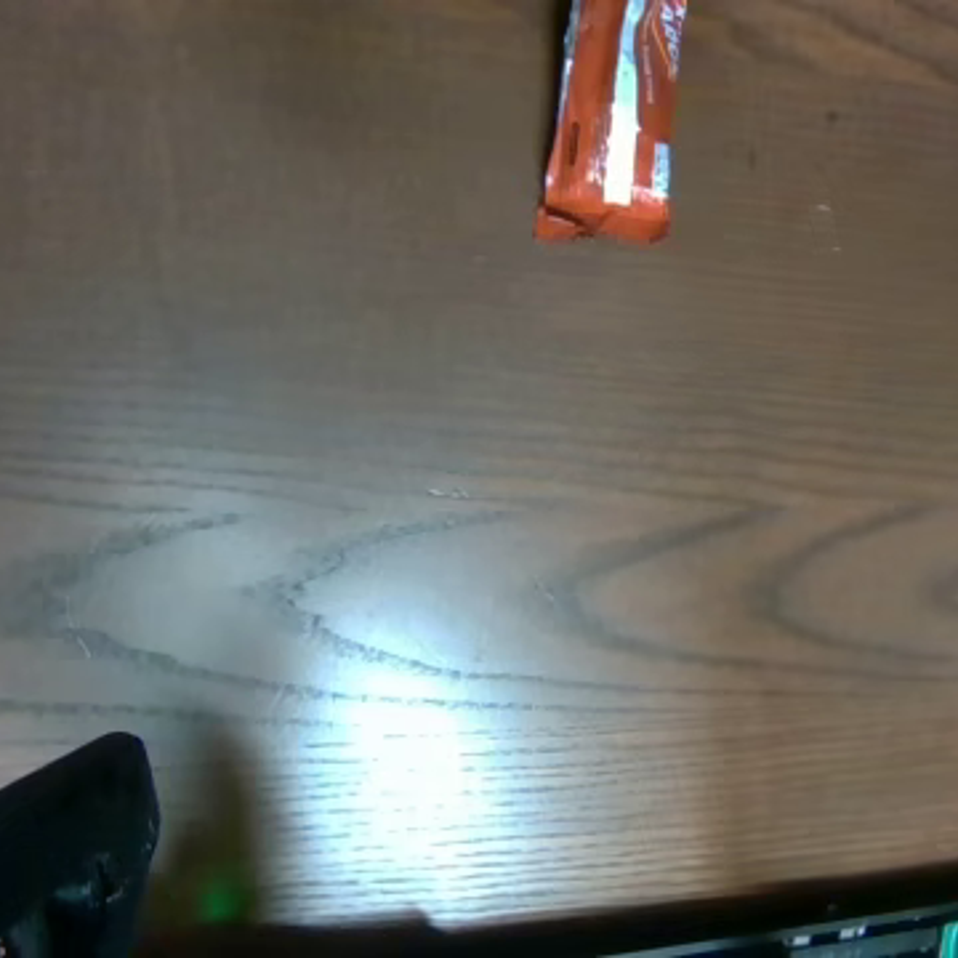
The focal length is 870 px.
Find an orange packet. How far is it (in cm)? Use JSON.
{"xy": [610, 160], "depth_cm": 30.7}
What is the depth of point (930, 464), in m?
0.40
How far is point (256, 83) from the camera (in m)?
0.30
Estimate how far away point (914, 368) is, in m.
0.39
